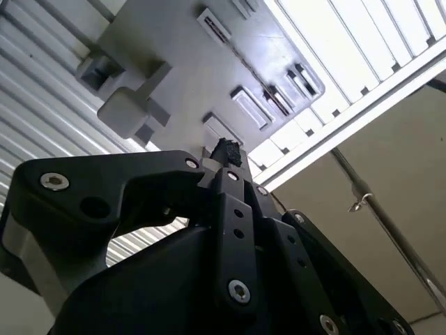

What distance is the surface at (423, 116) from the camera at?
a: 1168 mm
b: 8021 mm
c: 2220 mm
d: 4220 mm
a: 1168 mm
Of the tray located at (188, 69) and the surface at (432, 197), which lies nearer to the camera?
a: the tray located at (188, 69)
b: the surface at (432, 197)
a: the tray located at (188, 69)
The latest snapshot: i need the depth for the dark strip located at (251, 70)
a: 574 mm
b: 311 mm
b: 311 mm
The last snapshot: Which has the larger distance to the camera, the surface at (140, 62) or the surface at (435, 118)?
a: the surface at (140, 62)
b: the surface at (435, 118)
b: the surface at (435, 118)
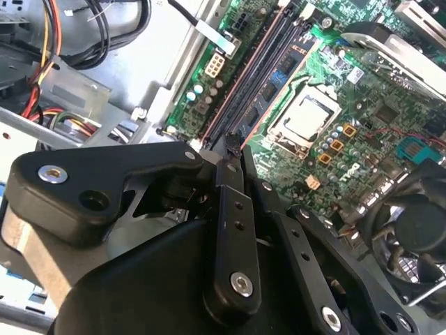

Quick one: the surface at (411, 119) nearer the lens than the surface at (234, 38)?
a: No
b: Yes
a: No
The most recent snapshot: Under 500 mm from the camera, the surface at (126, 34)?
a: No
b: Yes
b: Yes
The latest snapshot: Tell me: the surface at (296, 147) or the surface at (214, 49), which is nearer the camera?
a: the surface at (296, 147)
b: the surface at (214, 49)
b: the surface at (214, 49)
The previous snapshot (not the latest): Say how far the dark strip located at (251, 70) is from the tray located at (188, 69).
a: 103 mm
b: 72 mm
b: 72 mm
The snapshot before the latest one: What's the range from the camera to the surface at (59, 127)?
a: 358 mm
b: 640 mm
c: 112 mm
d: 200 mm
a: 358 mm
